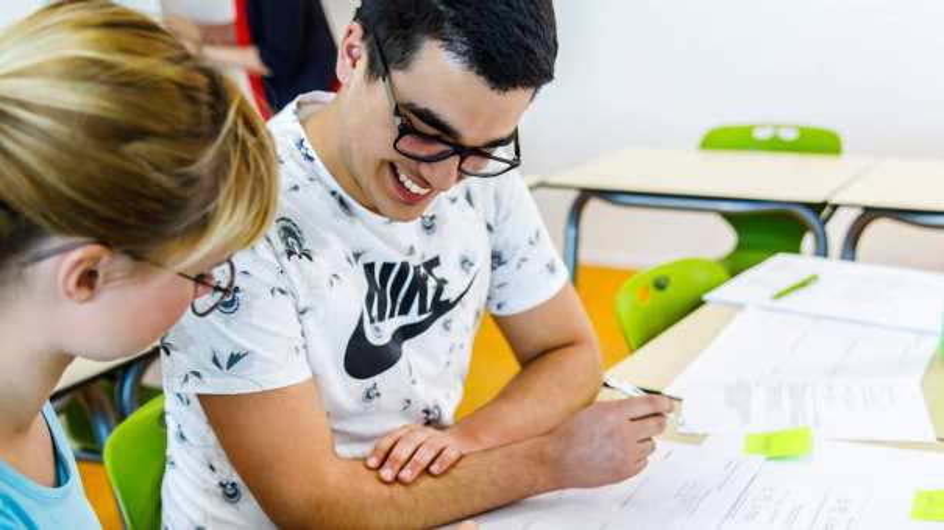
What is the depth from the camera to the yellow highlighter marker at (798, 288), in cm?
178.5
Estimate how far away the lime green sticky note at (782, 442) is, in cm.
121.3
